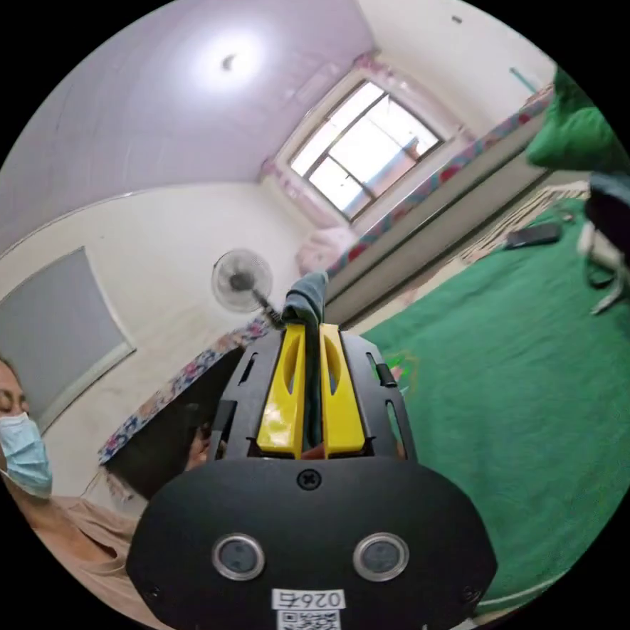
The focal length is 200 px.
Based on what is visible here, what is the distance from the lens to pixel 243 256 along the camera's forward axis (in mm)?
1641

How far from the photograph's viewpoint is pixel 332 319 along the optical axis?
1.997 meters

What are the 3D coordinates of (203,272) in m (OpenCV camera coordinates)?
(-1.336, -0.526, 2.157)

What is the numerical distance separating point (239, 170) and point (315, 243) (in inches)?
91.64

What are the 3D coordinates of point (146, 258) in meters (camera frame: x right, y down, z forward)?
(-1.932, -0.684, 1.766)

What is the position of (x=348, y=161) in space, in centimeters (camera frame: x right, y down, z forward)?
(61.8, -288.7, 312.3)

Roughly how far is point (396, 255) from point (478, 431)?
1458 mm

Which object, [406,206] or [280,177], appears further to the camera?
[280,177]

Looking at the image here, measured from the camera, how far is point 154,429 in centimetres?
105.6

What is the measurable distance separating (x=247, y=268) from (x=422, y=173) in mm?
3184

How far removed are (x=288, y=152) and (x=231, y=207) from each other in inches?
73.14

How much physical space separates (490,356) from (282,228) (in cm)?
375.0

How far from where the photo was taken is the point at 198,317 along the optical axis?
1870 millimetres

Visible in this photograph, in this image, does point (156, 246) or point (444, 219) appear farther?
point (156, 246)

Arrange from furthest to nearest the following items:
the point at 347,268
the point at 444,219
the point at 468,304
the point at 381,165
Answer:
the point at 381,165 > the point at 347,268 > the point at 444,219 > the point at 468,304

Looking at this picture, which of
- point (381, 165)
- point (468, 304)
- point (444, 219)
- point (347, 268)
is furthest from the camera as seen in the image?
point (381, 165)

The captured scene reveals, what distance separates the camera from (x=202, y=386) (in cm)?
147.1

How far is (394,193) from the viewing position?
116.29 inches

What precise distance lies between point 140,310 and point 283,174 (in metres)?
3.562

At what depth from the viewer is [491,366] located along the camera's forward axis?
281 millimetres

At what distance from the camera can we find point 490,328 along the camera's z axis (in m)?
0.350

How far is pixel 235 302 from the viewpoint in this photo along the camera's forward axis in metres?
1.746

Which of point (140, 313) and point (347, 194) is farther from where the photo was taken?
point (347, 194)
